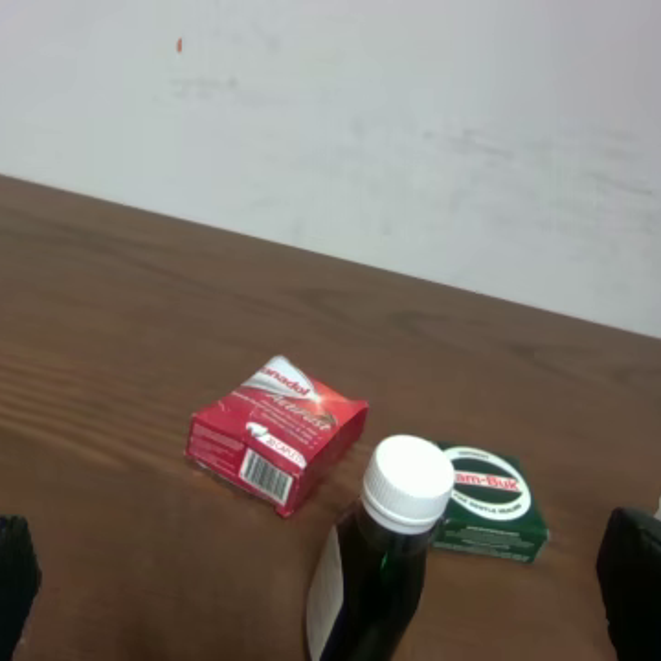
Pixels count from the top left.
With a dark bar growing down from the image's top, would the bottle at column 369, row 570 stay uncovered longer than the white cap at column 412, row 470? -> yes
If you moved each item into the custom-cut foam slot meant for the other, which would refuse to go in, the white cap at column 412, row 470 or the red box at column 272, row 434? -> the red box
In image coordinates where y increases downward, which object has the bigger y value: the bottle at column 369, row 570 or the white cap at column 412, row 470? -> the bottle
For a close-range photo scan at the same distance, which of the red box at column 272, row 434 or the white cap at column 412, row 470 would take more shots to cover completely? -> the red box
